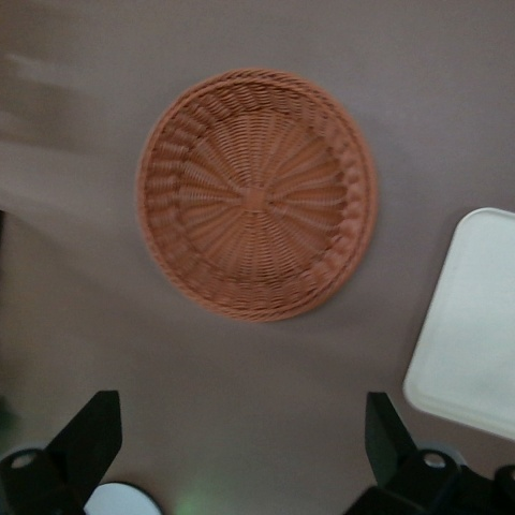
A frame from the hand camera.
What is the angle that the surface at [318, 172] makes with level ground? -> 1°
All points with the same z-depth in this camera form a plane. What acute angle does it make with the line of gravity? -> 73°
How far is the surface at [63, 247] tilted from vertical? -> 90°
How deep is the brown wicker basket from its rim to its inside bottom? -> 5 centimetres
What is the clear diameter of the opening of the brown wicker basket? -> 27 centimetres
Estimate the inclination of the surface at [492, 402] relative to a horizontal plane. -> 0°
